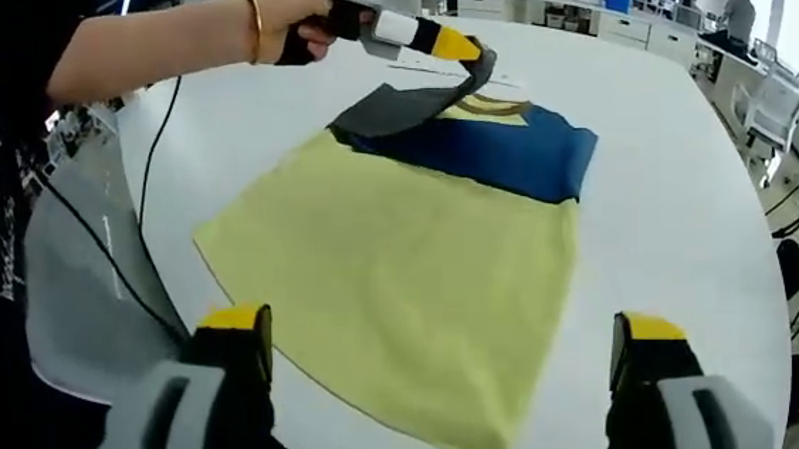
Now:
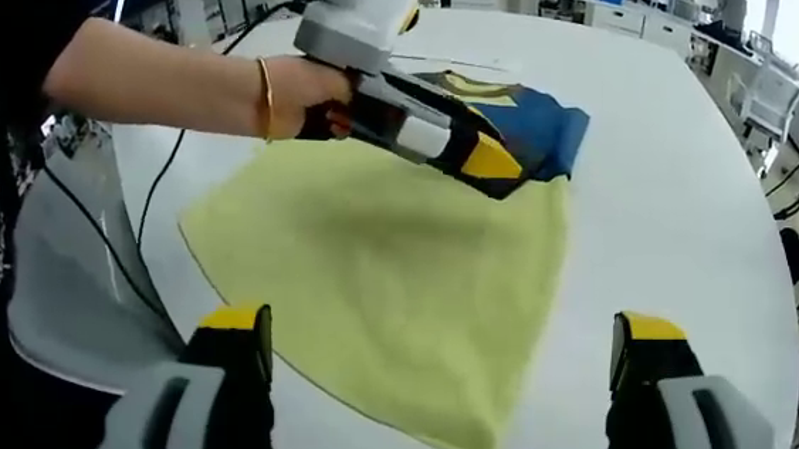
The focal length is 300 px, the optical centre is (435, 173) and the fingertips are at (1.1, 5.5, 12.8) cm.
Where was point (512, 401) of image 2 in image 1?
[524, 410]
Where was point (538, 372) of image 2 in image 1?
[547, 383]
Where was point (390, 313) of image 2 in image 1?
[404, 324]
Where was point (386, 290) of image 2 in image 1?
[400, 302]
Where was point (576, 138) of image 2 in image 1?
[585, 159]
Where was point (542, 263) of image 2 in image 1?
[551, 281]
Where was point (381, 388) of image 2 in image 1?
[395, 395]
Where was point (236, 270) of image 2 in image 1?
[251, 281]
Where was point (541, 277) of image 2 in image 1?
[549, 293]
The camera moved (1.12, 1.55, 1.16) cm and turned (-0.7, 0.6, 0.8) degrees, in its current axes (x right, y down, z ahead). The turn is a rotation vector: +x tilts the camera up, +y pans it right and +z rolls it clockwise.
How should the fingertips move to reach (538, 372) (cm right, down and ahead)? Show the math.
Match in image 1: (547, 383)
Lens distortion: too large to triangulate
Depth by eye ≈ 14.4 cm
Right of the camera ≈ 6.2 cm
Down from the camera ≈ 12.0 cm
From the fingertips = (right, down, depth) - fingertips = (6.2, 12.0, 14.4) - (1.1, 5.5, 12.8) = (5.1, 6.5, 1.6) cm
Is that point where the fingertips would close? no
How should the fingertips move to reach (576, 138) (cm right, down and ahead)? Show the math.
Match in image 1: (585, 159)
Lens distortion: too large to triangulate
Depth by eye ≈ 30.7 cm
Right of the camera ≈ 15.8 cm
Down from the camera ≈ -3.9 cm
From the fingertips = (right, down, depth) - fingertips = (15.8, -3.9, 30.7) - (1.1, 5.5, 12.8) = (14.7, -9.4, 17.9) cm
Is that point where the fingertips would close? no
